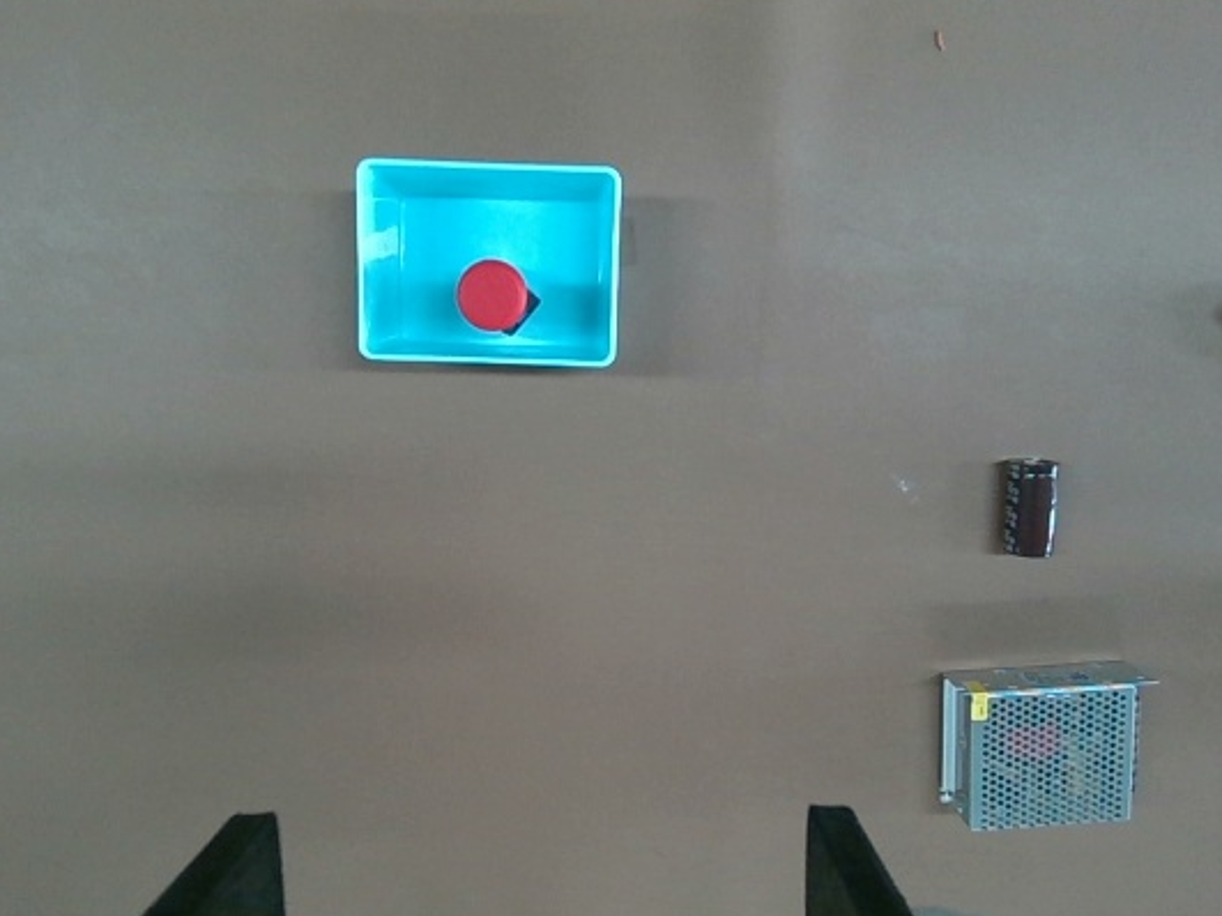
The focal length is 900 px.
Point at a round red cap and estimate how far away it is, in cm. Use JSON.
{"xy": [493, 288], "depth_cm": 48.5}
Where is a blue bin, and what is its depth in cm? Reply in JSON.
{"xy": [431, 217], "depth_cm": 55.4}
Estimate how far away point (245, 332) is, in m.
0.565
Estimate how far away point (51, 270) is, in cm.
55.6
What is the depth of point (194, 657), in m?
0.601
